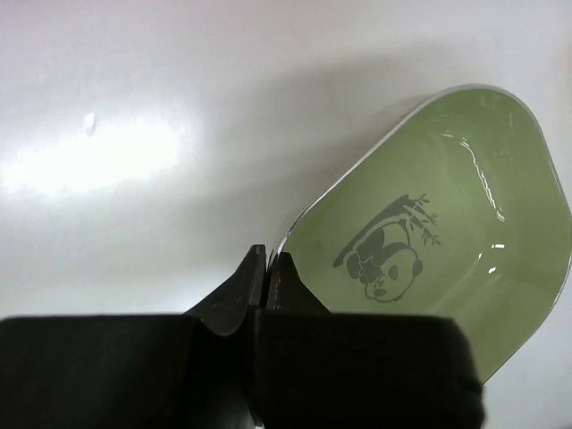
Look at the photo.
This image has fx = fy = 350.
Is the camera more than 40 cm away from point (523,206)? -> No
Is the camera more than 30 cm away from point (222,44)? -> No
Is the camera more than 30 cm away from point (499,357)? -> No
